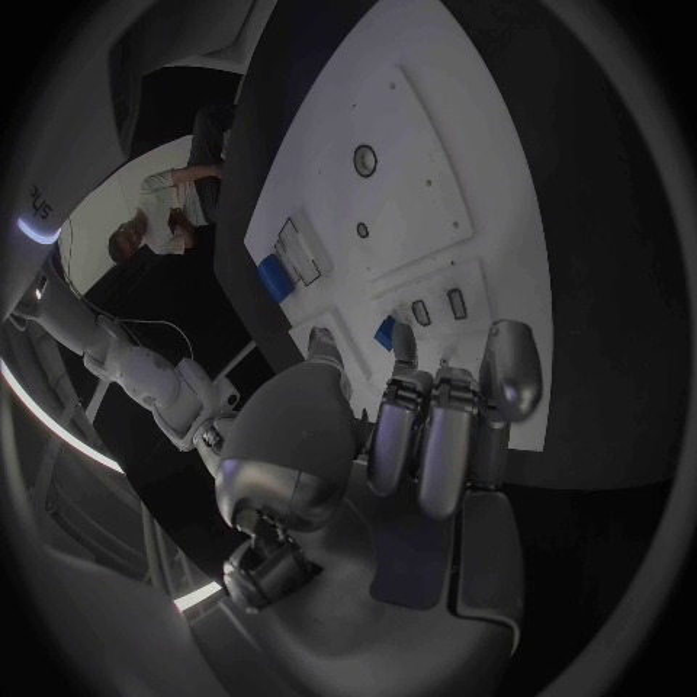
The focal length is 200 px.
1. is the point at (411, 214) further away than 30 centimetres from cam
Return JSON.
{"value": false}
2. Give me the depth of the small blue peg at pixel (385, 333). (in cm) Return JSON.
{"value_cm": 18.7}
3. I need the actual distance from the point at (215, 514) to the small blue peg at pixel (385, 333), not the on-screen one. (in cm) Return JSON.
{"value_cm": 126.6}
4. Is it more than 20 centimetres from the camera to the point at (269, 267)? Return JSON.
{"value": true}
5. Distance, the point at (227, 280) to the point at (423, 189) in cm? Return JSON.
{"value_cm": 55.4}
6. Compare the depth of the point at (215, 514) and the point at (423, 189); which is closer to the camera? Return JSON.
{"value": "point at (423, 189)"}
